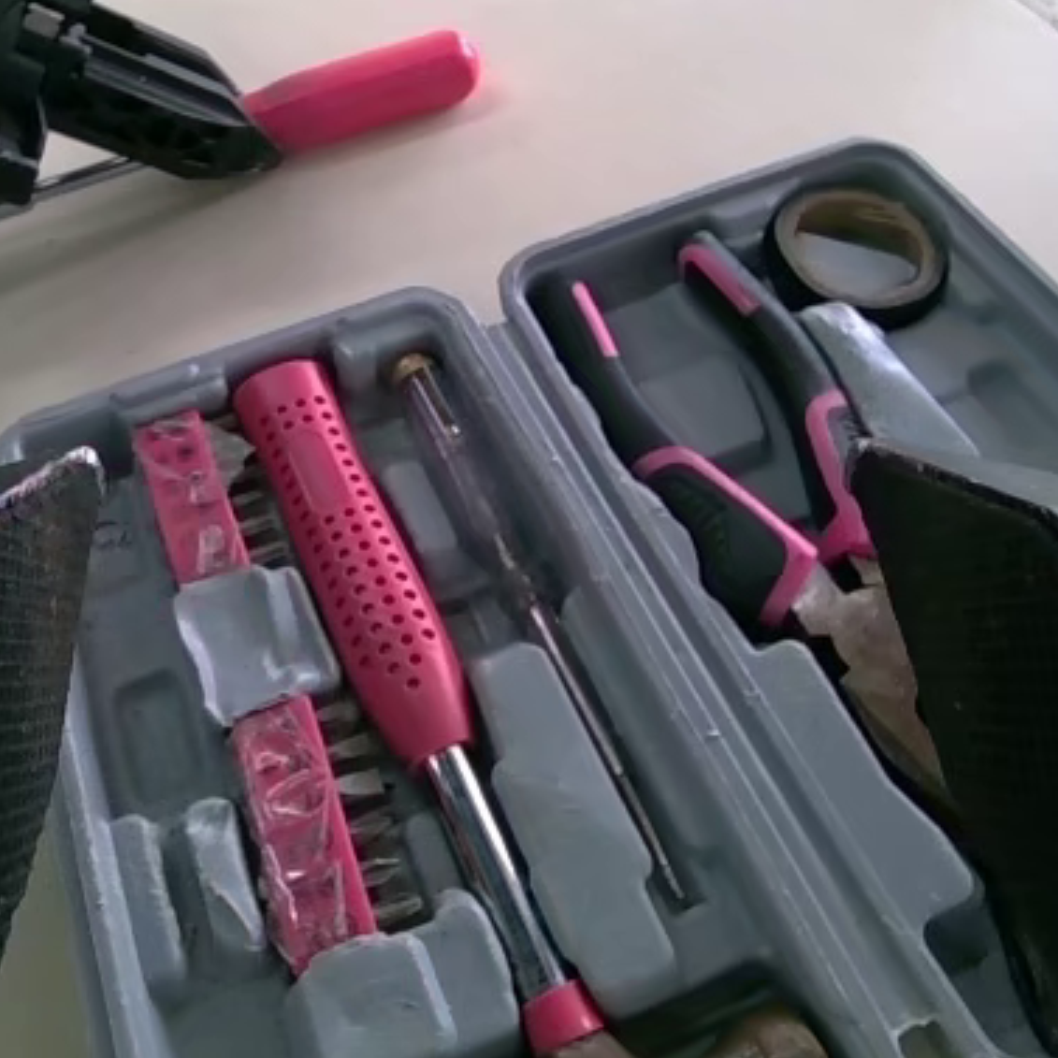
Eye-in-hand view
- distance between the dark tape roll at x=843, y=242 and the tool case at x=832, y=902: 16 cm.
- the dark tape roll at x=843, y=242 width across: 4 cm.
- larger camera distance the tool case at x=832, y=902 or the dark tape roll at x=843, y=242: The dark tape roll.
